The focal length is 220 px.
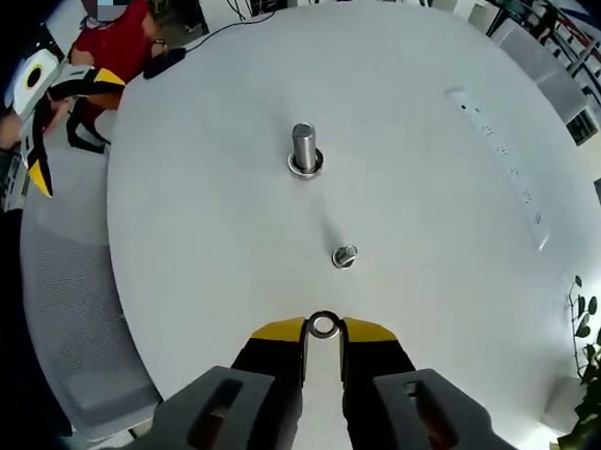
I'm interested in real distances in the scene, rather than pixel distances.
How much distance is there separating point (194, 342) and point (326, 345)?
14.1 centimetres

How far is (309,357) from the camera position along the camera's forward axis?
0.186 meters

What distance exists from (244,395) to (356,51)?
17.35 inches

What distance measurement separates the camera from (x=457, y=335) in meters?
0.175

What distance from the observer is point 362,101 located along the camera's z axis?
25.3 centimetres

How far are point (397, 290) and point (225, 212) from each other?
194mm

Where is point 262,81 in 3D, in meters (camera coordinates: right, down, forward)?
(-0.060, -0.214, 0.275)

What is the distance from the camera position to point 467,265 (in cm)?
19.3

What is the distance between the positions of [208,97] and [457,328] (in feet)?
1.484

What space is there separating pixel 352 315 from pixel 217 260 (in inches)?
5.72

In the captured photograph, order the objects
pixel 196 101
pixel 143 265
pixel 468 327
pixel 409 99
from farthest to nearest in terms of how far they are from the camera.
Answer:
pixel 196 101 > pixel 409 99 > pixel 143 265 > pixel 468 327

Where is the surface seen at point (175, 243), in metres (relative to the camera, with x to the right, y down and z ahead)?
(-0.143, 0.021, 0.224)

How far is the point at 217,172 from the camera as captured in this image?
24.0 centimetres

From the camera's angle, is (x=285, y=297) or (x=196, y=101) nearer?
(x=285, y=297)

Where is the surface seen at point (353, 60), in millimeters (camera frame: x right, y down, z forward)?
(82, -270, 279)

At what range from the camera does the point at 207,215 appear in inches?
9.00

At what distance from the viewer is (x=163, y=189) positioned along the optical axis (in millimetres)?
243

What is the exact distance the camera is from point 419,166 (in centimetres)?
22.5

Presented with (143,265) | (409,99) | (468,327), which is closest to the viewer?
(468,327)

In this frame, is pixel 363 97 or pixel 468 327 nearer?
pixel 468 327

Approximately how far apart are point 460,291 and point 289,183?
225 mm

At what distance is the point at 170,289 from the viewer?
0.211 m

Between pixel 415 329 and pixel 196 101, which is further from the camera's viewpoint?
pixel 196 101
